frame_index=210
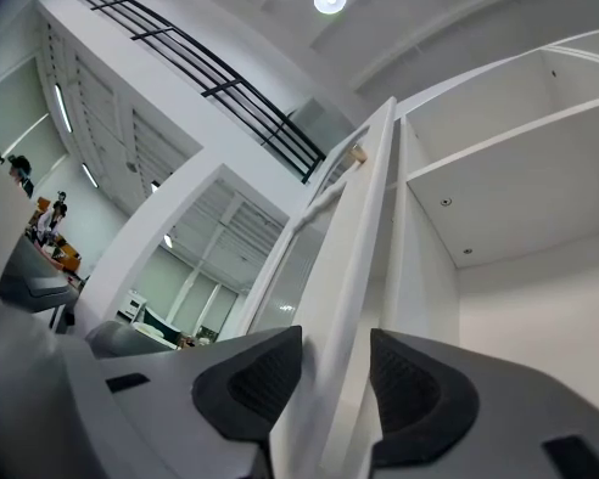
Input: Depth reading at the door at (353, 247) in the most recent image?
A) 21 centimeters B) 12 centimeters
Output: B) 12 centimeters
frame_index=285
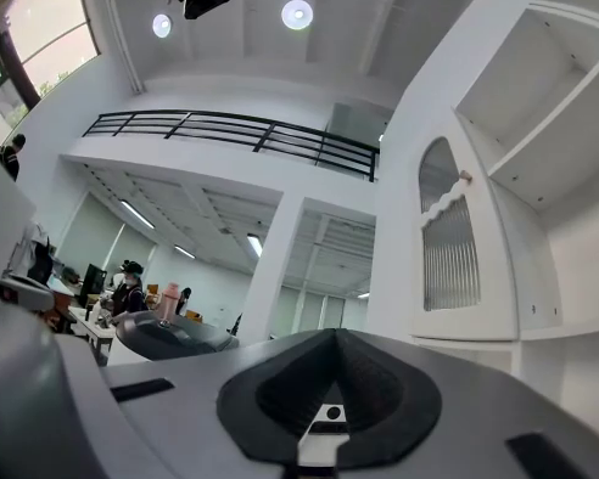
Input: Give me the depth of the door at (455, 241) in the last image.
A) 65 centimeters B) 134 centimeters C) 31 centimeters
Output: C) 31 centimeters
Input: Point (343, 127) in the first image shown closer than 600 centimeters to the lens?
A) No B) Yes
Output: B) Yes
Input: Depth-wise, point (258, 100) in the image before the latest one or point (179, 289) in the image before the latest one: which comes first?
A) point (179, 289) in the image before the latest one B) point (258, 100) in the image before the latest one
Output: B) point (258, 100) in the image before the latest one
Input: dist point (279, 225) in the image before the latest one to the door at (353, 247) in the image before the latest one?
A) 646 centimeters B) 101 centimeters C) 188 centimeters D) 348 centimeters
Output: C) 188 centimeters
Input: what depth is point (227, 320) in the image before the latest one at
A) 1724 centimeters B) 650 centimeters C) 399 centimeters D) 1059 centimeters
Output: B) 650 centimeters
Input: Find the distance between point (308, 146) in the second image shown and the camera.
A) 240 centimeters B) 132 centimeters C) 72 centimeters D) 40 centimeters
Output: A) 240 centimeters
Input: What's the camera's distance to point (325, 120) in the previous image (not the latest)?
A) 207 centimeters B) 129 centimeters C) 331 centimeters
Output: C) 331 centimeters
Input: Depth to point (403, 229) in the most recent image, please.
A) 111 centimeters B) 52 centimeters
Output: A) 111 centimeters
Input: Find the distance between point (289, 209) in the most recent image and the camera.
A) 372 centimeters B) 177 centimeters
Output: B) 177 centimeters
